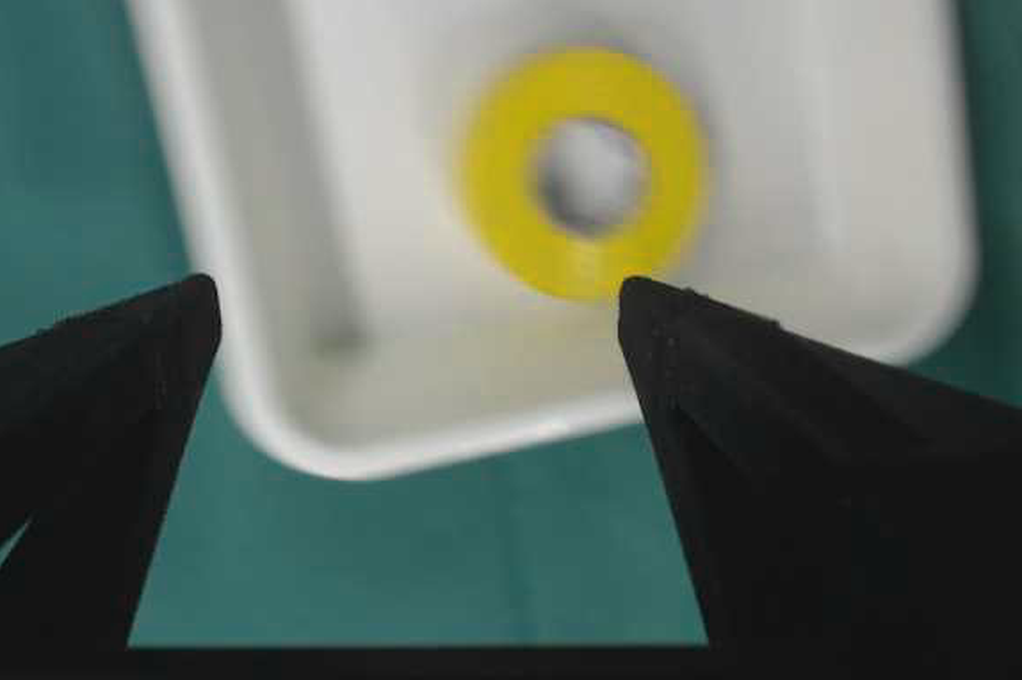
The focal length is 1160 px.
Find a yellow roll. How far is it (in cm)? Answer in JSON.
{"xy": [586, 173], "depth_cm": 34.9}
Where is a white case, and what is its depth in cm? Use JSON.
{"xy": [294, 182], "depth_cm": 33.9}
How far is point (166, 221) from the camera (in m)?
0.33
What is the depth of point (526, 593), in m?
0.38
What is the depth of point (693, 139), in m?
0.35
